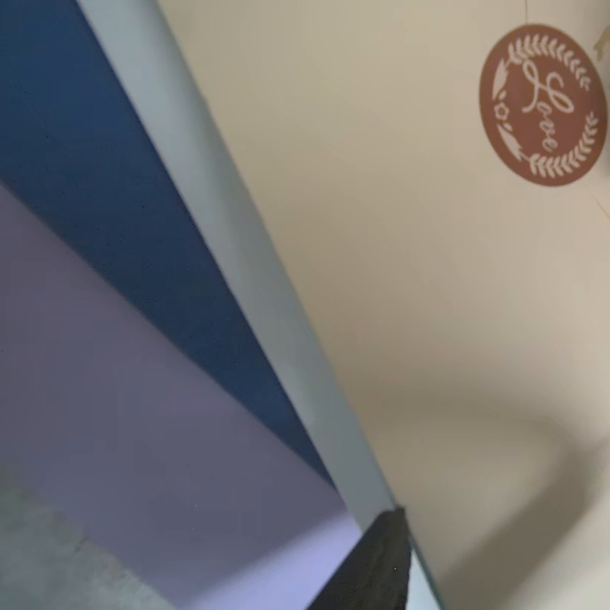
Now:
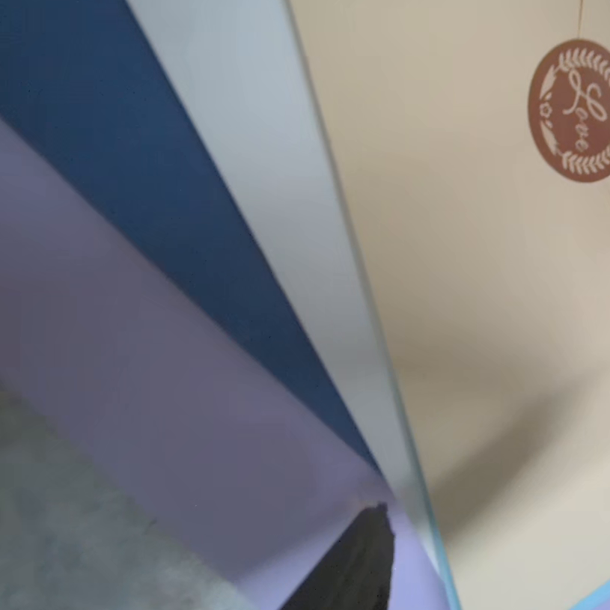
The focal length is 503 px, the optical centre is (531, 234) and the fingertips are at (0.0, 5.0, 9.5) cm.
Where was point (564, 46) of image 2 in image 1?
[513, 34]
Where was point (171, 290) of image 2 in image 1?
[109, 295]
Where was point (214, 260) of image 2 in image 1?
[156, 264]
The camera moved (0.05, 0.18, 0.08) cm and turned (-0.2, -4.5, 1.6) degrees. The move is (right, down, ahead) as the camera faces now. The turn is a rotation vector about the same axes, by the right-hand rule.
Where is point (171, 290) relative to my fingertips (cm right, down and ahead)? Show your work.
Match in image 1: (109, 295)
Lens distortion: small
With the camera's turn undone = (109, 295) rotated by (0.2, 4.5, -1.6) degrees = (174, 300)
Disparity in y = 300 - 290 = 10 px
Pixels from centre = 300 - 234 = 66 px
Depth = (focal length * move down - pixels from centre * move ahead) / disparity = (503 * 0.18 - 66 * 0.08) / 10 = (90.54 - 5.28) / 10 = 85.26 / 10 = 8.5 cm
Right of the camera = (x - centre x) * depth / focal length = (171 - 531) * 8.5 / 503 = -6.1 cm
Down from the camera = (y - centre y) * depth / focal length = (290 - 234) * 8.5 / 503 = 0.9 cm
From the fingertips = (right, down, depth) - fingertips = (-6.1, 0.9, 8.5) - (0.0, 5.0, 9.5) = (-6.1, -4.1, -1.0) cm
Between the fingers? no
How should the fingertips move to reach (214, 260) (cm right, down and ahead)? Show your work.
Match in image 1: (156, 264)
Lens distortion: small
With the camera's turn undone = (156, 264) rotated by (0.2, 4.5, -1.6) degrees = (215, 270)
Disparity in y = 270 - 260 = 10 px
Pixels from centre = 270 - 234 = 36 px
Depth = (focal length * move down - pixels from centre * move ahead) / disparity = (503 * 0.18 - 36 * 0.08) / 10 = (90.54 - 2.88) / 10 = 87.66 / 10 = 8.8 cm
Right of the camera = (x - centre x) * depth / focal length = (214 - 531) * 8.8 / 503 = -5.5 cm
Down from the camera = (y - centre y) * depth / focal length = (260 - 234) * 8.8 / 503 = 0.5 cm
From the fingertips = (right, down, depth) - fingertips = (-5.5, 0.5, 8.8) - (0.0, 5.0, 9.5) = (-5.5, -4.5, -0.7) cm
Between the fingers? no
